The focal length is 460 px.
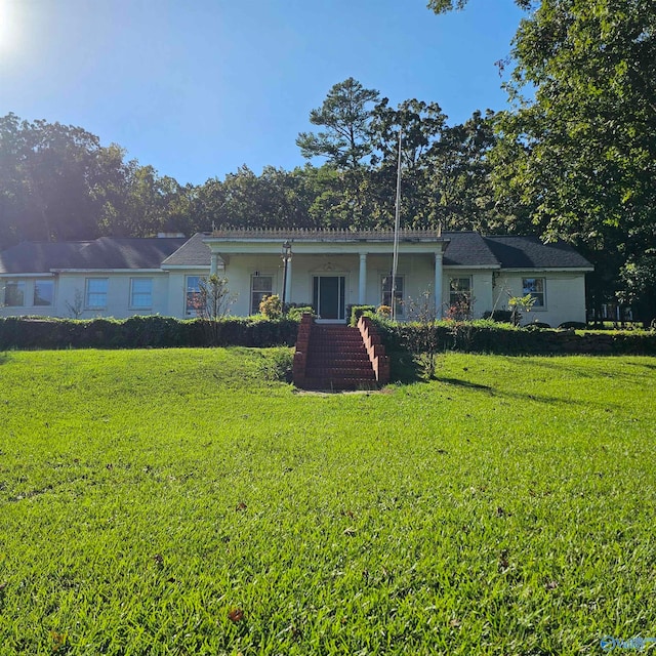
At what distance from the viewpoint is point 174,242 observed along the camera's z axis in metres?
24.9

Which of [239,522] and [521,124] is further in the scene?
[521,124]

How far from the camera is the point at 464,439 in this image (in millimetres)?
5617

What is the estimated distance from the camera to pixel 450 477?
425cm

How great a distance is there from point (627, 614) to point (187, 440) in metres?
4.57

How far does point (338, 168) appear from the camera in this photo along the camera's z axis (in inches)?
1522

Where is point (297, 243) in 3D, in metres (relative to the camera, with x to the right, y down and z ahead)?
(-1.24, -3.47, 19.00)

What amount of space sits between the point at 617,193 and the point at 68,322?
15.1 m

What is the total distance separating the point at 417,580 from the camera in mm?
2604

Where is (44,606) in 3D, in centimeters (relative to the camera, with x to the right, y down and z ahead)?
(-147, 144, 240)

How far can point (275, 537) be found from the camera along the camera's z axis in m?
3.10

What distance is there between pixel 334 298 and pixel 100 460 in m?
16.6

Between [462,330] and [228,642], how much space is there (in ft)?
39.1

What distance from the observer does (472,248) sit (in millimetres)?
21078

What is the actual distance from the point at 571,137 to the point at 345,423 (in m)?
8.05

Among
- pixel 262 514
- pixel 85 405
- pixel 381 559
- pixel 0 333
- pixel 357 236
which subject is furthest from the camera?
pixel 357 236

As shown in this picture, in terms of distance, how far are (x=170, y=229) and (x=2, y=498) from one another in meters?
37.9

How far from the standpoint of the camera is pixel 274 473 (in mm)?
4387

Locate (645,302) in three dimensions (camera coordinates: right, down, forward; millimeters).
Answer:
(19094, -1512, 27859)

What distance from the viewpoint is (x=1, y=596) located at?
2467 millimetres

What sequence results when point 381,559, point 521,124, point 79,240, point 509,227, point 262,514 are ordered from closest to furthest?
point 381,559 → point 262,514 → point 521,124 → point 509,227 → point 79,240

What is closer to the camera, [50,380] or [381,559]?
[381,559]
